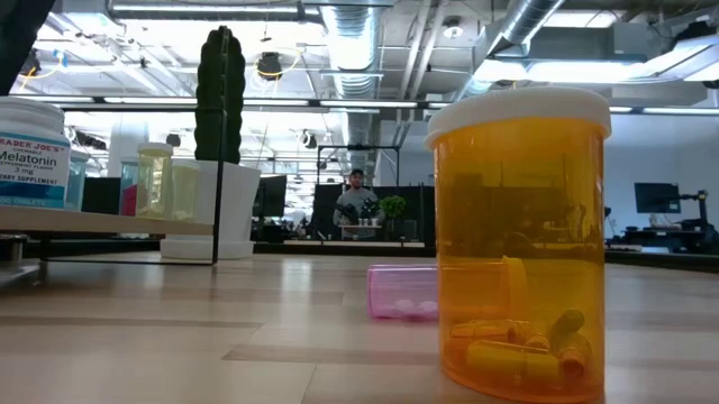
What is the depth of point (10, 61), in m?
0.396
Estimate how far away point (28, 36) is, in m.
0.406
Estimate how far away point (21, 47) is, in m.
0.403
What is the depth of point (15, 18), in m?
0.384
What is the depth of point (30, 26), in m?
0.404
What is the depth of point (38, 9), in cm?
40.6
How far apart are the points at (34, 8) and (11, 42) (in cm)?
4.5
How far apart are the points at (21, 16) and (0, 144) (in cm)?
13.9
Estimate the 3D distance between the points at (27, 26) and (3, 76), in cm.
6.1
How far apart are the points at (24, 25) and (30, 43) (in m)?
0.021
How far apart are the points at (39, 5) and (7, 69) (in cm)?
8.0
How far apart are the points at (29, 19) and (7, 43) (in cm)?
3.7
